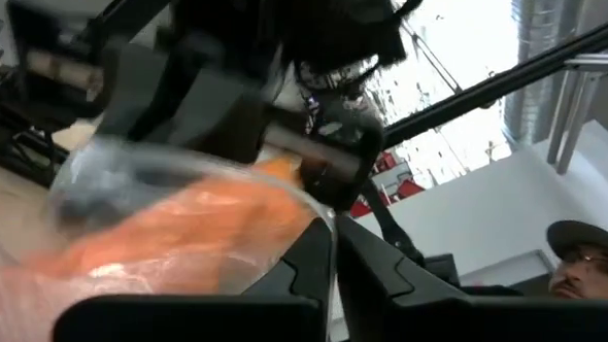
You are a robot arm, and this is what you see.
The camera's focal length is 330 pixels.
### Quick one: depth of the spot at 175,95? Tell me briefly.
Somewhere near 0.147 m.

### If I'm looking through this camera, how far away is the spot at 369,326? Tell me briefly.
0.068 m from the camera.

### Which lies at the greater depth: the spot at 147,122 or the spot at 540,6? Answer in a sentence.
The spot at 540,6 is further.

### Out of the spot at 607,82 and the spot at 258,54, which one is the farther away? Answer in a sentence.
The spot at 607,82 is further.

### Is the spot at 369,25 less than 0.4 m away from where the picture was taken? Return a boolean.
true

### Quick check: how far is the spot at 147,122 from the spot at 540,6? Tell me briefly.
Close to 3.248 m.

